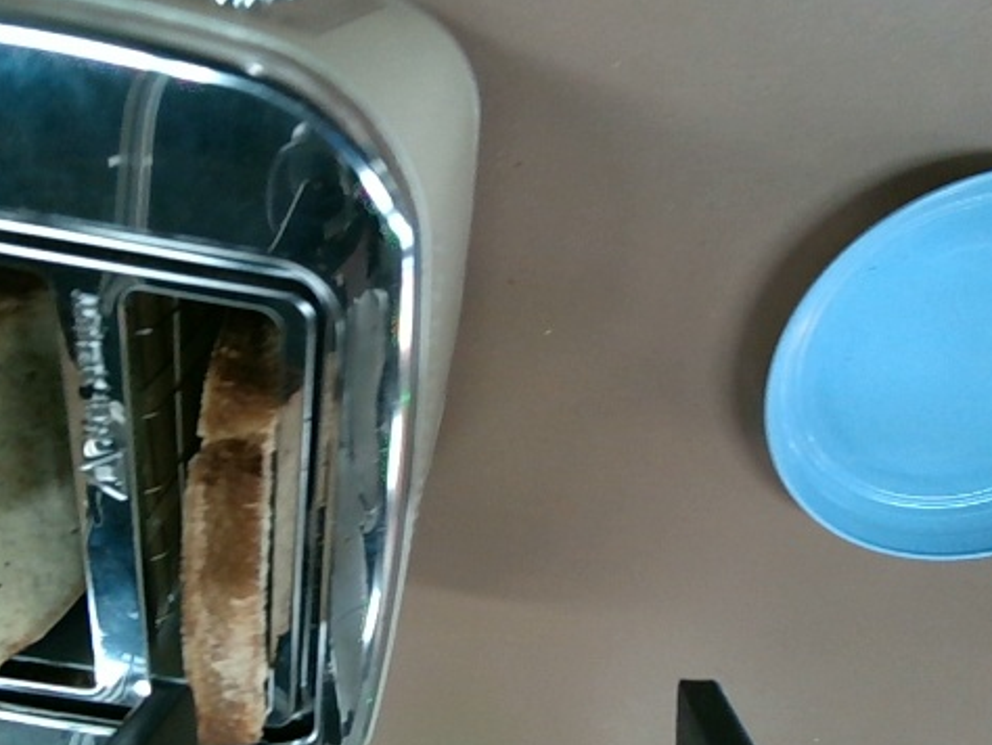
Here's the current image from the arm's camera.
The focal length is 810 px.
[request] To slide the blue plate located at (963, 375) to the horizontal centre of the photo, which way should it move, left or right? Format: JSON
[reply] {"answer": "left"}
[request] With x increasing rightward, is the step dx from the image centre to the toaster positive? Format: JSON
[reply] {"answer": "no"}
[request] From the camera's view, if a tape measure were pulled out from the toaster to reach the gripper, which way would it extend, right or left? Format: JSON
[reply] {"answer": "right"}
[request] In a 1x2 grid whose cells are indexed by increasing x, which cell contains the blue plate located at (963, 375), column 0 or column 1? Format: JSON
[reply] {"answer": "column 1"}
